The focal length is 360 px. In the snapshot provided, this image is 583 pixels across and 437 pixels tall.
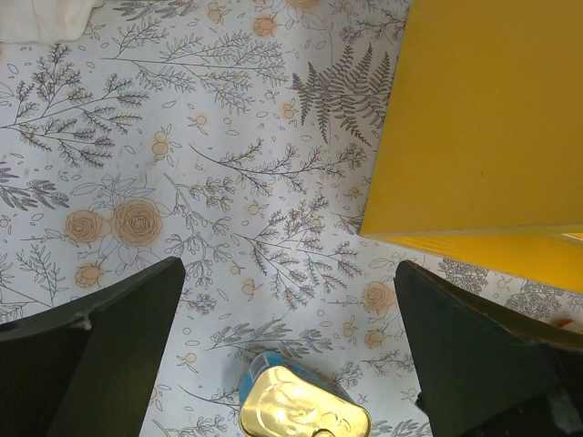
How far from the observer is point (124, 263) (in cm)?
28.7

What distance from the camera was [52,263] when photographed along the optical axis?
0.905 feet

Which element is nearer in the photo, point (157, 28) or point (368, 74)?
point (157, 28)

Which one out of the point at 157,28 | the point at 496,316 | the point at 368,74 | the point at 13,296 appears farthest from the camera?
the point at 368,74

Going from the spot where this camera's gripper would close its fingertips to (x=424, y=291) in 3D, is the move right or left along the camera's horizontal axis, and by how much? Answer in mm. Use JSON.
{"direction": "right", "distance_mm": 47}

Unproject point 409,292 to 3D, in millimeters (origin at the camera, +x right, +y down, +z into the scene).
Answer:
(44, 26, 133)

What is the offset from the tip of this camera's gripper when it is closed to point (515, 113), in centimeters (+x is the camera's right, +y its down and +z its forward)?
(11.2, -7.3, 2.2)

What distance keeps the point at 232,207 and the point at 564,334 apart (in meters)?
0.26

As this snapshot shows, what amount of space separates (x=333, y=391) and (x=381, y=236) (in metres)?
0.13

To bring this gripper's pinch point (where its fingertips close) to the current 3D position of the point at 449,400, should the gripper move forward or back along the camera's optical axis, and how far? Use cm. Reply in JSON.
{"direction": "back", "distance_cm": 5.1}

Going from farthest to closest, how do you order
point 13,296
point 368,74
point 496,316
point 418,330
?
1. point 368,74
2. point 13,296
3. point 418,330
4. point 496,316

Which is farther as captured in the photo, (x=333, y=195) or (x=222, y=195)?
(x=333, y=195)

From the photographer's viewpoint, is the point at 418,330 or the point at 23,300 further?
the point at 23,300

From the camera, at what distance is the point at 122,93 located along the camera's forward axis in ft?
0.96

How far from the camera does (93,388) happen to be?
0.284 feet

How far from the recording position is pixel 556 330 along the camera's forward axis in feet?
0.25

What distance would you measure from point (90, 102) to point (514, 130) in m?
0.30

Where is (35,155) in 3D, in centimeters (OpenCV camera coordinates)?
(-20.5, -5.4, 27.7)

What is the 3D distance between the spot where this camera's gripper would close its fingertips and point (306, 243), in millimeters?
171

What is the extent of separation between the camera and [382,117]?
342mm

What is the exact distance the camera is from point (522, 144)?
0.534 feet

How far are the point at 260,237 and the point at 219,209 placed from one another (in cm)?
4.2

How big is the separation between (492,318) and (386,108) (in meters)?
0.29

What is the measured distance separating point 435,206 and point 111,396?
7.69 inches

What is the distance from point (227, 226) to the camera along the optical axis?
306 millimetres

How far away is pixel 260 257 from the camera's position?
1.019 feet

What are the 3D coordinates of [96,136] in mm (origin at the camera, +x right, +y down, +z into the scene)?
(-162, -72, 287)
